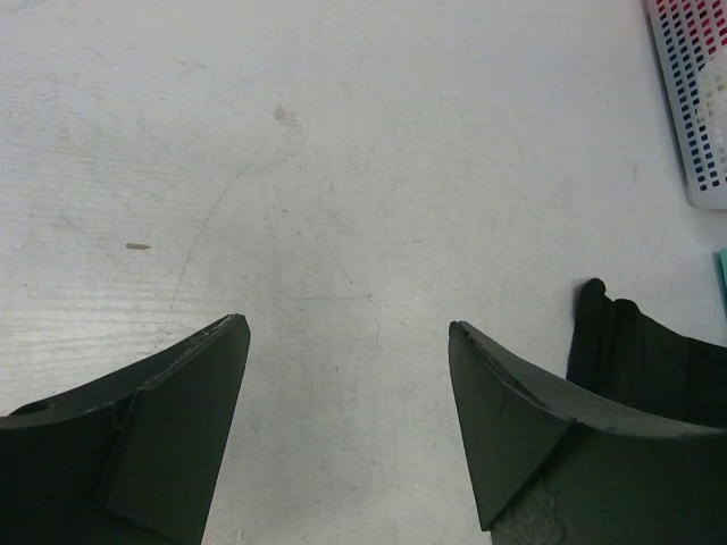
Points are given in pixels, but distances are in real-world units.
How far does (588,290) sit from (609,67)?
266 millimetres

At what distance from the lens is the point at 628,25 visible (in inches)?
20.40

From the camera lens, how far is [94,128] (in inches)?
9.80

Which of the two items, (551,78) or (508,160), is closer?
(508,160)

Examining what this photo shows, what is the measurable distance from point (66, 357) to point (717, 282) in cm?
62.4

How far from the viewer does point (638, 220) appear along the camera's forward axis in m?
0.46

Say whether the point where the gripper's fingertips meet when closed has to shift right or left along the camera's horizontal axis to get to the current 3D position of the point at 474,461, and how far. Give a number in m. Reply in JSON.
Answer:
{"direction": "right", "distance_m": 0.034}

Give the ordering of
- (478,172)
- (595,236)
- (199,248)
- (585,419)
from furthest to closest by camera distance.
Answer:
1. (595,236)
2. (478,172)
3. (199,248)
4. (585,419)

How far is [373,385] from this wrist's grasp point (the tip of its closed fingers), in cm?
15.6

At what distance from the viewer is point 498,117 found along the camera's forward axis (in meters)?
0.39

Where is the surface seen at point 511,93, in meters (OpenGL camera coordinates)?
(0.138, 0.168, -0.406)

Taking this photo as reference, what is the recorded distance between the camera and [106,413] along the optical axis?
7.2 centimetres

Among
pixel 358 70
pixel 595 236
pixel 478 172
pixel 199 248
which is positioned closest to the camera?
pixel 199 248

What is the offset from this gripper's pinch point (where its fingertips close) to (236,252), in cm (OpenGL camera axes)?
(-7.1, 3.2, -12.2)

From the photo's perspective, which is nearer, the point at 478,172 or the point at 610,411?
the point at 610,411

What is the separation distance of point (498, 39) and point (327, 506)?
41.4 cm

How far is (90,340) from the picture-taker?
23.0cm

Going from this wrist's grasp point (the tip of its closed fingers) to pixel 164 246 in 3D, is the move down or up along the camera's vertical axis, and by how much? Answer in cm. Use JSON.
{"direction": "up", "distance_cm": 3.5}

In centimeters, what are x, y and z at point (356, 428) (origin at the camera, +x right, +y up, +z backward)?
(-0.3, -9.6, -28.5)

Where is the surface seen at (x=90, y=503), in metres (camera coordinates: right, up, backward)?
(-0.041, -0.035, -0.068)

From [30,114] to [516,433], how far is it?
28.2cm

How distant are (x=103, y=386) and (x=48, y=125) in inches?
8.64

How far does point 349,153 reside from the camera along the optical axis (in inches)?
12.57

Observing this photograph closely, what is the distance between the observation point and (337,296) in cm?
29.6

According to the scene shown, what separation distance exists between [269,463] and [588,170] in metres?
0.39

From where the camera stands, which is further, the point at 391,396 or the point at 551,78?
the point at 551,78

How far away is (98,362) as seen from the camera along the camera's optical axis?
23.0 centimetres
